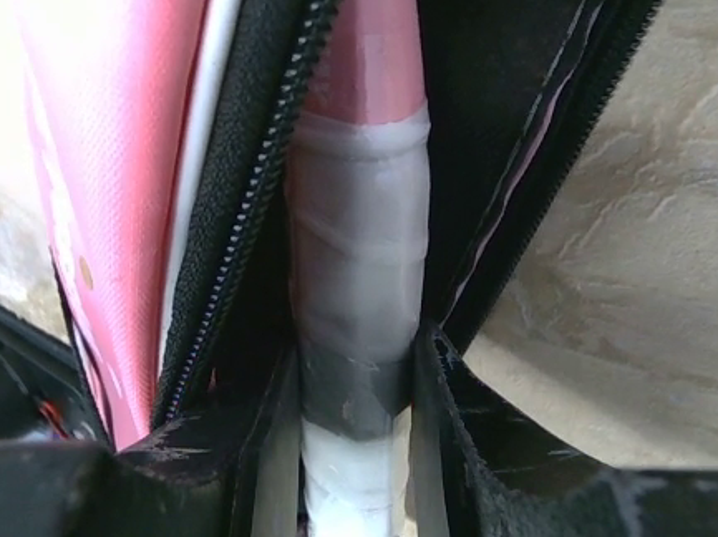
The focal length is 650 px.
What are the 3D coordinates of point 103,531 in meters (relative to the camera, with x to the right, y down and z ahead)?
(-0.016, 0.016, 0.040)

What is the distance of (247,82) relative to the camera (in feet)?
0.24

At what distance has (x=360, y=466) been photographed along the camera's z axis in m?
0.13

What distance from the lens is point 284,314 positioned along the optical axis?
12.9 centimetres

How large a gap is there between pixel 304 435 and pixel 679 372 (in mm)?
75

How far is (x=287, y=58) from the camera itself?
0.07 m

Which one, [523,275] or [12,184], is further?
[12,184]

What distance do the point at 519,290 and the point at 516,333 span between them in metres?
0.01

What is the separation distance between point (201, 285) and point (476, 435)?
4.2cm

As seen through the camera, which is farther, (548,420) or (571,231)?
(548,420)

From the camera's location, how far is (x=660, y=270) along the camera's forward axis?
0.12 metres

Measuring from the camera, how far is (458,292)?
0.464 feet

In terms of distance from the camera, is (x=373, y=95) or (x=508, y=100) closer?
(x=373, y=95)

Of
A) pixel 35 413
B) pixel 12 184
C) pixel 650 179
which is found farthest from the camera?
pixel 35 413

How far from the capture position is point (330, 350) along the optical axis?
11.8cm

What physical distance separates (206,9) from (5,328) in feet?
1.39

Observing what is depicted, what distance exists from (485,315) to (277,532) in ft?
0.24

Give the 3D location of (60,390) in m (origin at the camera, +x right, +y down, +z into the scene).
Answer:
(-0.183, 0.074, 0.399)

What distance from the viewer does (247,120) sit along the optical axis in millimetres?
77

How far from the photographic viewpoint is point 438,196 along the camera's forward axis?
5.24 inches

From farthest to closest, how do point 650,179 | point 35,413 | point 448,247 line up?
point 35,413
point 448,247
point 650,179

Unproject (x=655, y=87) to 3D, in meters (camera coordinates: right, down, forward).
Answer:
(0.047, -0.029, 0.102)

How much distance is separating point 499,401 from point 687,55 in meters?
0.06
